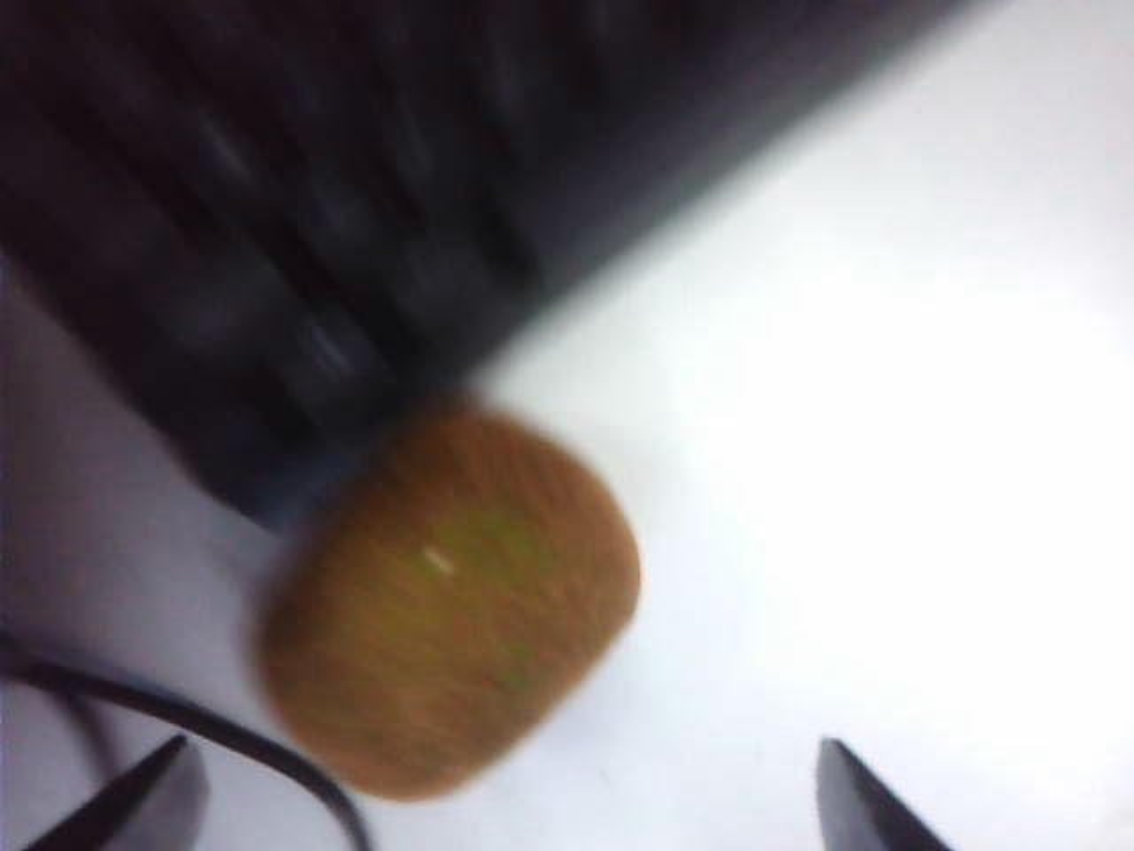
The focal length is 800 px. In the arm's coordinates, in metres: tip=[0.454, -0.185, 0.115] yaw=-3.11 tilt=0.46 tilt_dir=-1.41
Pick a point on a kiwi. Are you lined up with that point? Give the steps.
Kiwi: pixel (452, 594)
Where the gripper would land: (538, 654)
Offset right in the image: about -0.013 m
Offset up in the image: about 0.010 m
Image right, in the arm's axes = (cos(yaw), sin(yaw)) = (cos(-3.11), sin(-3.11)) = (-1.000, -0.032)
Image up, in the arm's axes = (-sin(yaw), cos(yaw)) = (0.032, -1.000)
Move = offset right * image right + offset up * image up = -0.013 * (-1.000, -0.032) + 0.010 * (0.032, -1.000) = (0.013, -0.010) m
Target = tip + move = (0.454, -0.185) + (0.013, -0.010) = (0.467, -0.195) m
Distance to move = sqrt(0.013^2 + (-0.010)^2) = 0.016 m
Lined up (within 0.02 m)? 0.016 < 0.02, so yes
